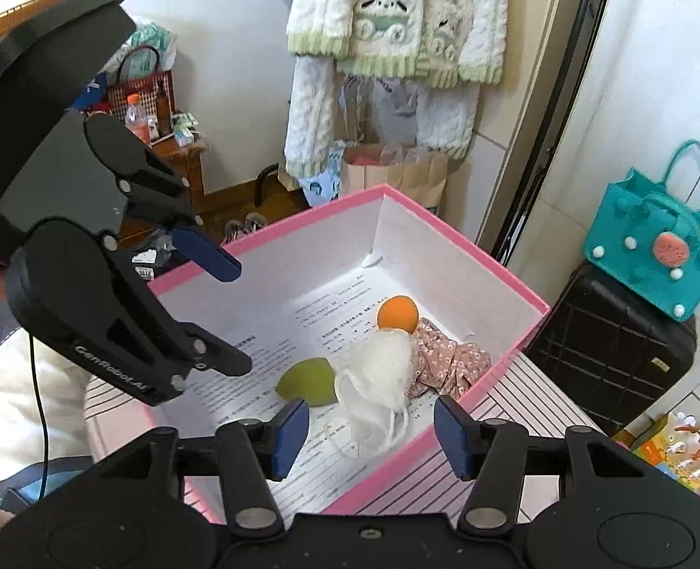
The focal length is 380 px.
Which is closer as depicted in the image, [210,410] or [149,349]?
[149,349]

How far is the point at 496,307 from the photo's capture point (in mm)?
331

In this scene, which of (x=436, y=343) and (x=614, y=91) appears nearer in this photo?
(x=436, y=343)

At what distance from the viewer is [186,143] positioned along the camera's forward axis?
0.966 m

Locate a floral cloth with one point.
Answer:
(449, 361)

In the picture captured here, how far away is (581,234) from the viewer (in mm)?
895

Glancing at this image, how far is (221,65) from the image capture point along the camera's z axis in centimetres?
116.8

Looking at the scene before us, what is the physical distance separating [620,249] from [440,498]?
674 millimetres

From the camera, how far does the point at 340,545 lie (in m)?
0.048

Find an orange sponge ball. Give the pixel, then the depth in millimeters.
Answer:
(399, 313), 371 millimeters

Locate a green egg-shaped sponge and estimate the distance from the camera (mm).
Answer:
(306,382), 315 mm

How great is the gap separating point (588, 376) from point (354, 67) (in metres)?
0.905

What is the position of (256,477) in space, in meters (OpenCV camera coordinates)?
(-0.019, 0.037, 0.068)

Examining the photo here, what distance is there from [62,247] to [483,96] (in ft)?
3.927

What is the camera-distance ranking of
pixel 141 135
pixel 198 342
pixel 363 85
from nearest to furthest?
pixel 198 342, pixel 141 135, pixel 363 85

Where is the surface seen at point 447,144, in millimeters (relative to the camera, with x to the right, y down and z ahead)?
(295, -439, 1133)

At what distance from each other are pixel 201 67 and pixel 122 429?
4.132 ft

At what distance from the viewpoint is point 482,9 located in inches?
29.90

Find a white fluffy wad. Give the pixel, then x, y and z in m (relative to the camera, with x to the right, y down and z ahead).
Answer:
[381, 374], at (0.023, 0.067, 0.287)

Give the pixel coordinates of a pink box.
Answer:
(323, 202)

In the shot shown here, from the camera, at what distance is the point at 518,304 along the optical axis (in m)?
0.311

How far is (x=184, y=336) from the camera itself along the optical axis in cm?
16.3
